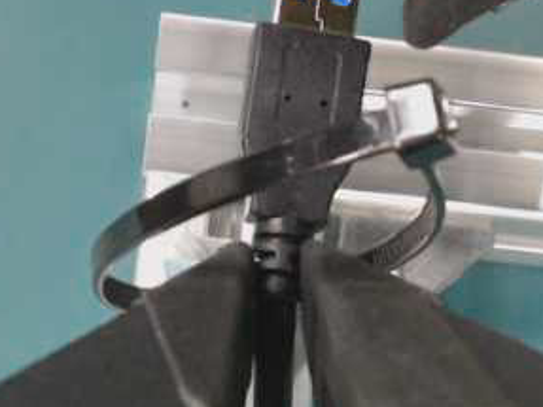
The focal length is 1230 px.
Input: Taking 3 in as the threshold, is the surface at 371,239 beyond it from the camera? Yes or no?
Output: Yes.
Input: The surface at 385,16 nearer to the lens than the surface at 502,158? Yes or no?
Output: No.
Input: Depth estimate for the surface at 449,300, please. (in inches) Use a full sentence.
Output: The camera is separated from the surface at 449,300 by 8.7 in.
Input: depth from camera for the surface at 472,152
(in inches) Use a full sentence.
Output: Looking through the camera, the surface at 472,152 is about 7.9 in away.
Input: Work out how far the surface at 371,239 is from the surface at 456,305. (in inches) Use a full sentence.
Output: The real-world distance between the surface at 371,239 and the surface at 456,305 is approximately 1.3 in.
